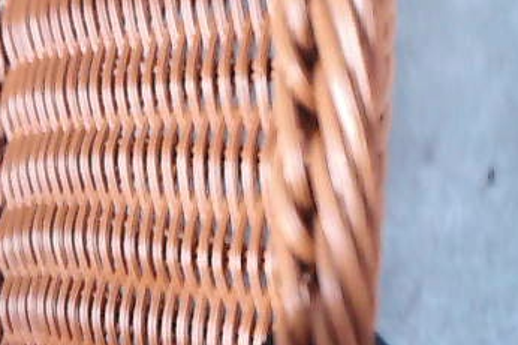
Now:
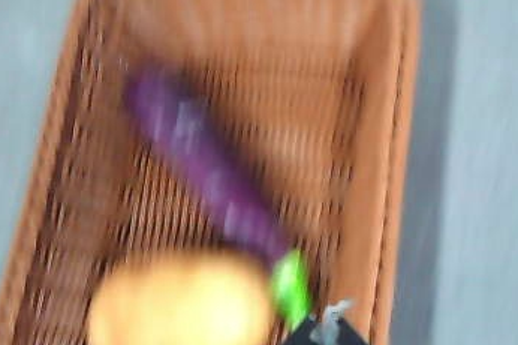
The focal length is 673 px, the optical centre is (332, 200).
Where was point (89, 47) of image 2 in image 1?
out of view
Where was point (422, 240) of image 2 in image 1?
out of view
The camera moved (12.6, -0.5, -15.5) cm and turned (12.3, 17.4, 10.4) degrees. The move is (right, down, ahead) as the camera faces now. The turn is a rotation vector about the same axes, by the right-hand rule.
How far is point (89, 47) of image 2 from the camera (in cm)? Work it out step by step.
Match in image 1: out of view, so can't triangulate
Depth ≈ 37.3 cm
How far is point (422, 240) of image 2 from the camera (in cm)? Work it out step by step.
Match in image 1: out of view, so can't triangulate
Depth ≈ 38.0 cm
